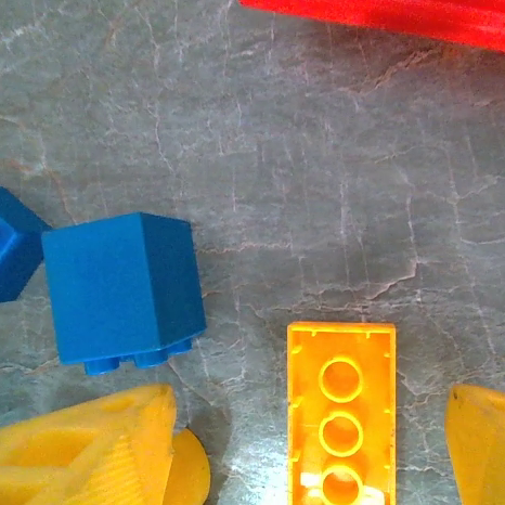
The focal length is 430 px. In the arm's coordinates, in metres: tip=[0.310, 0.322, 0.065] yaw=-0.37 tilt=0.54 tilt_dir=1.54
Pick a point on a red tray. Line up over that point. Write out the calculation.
Red tray: pixel (448, 22)
Going straight down, the gripper lands at: (333, 369)
Gap right in the picture ≈ 0.032 m
Gap up in the picture ≈ 0.092 m
Picture right, in the arm's axes = (cos(yaw), sin(yaw)) = (cos(-0.37), sin(-0.37)) = (0.932, -0.362)
Picture up, in the arm's axes = (-sin(yaw), cos(yaw)) = (0.362, 0.932)
Move = gap right * picture right + gap up * picture up = 0.032 * (0.932, -0.362) + 0.092 * (0.362, 0.932) = (0.063, 0.074) m
Target = tip + move = (0.310, 0.322) + (0.063, 0.074) = (0.373, 0.396) m
Length of the move = sqrt(0.063^2 + 0.074^2) = 0.097 m
Lined up before moving (within 0.02 m)? 0.097 >= 0.02, so no
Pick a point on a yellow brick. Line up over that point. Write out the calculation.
Yellow brick: pixel (340, 412)
Going straight down, the gripper lands at: (333, 369)
Gap right in the picture ≈ 0.002 m
Gap up in the picture ≈ -0.012 m
Picture right, in the arm's axes = (cos(yaw), sin(yaw)) = (cos(-0.37), sin(-0.37)) = (0.932, -0.362)
Picture up, in the arm's axes = (-sin(yaw), cos(yaw)) = (0.362, 0.932)
Move = gap right * picture right + gap up * picture up = 0.002 * (0.932, -0.362) + (-0.012) * (0.362, 0.932) = (-0.002, -0.012) m
Target = tip + move = (0.310, 0.322) + (-0.002, -0.012) = (0.308, 0.310) m
Length of the move = sqrt((-0.002)^2 + (-0.012)^2) = 0.012 m
Lined up before moving (within 0.02 m)? 0.012 < 0.02, so yes
